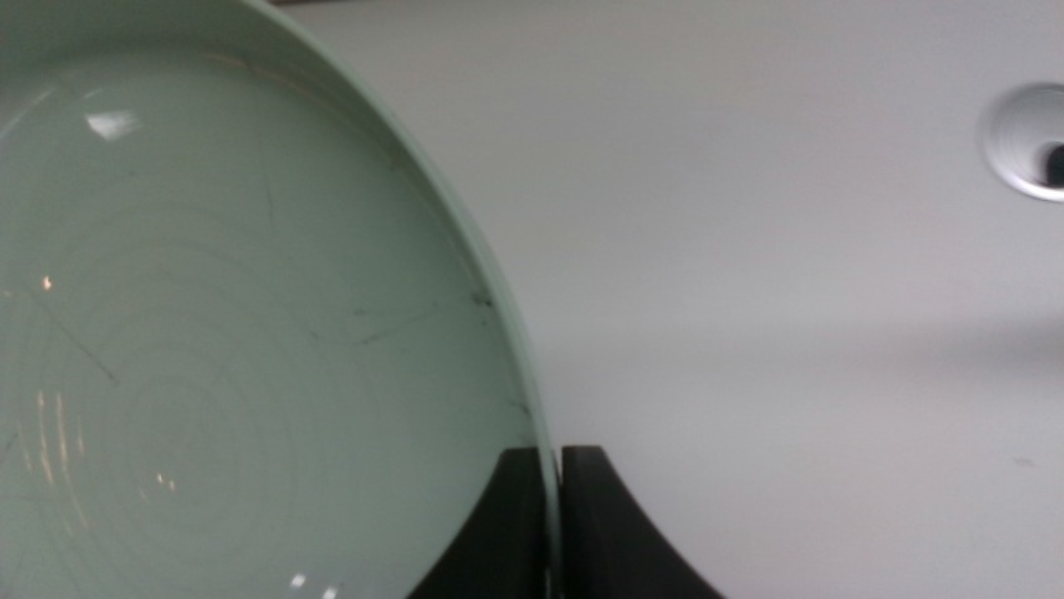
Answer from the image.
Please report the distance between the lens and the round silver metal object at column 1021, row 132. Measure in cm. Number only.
33.3
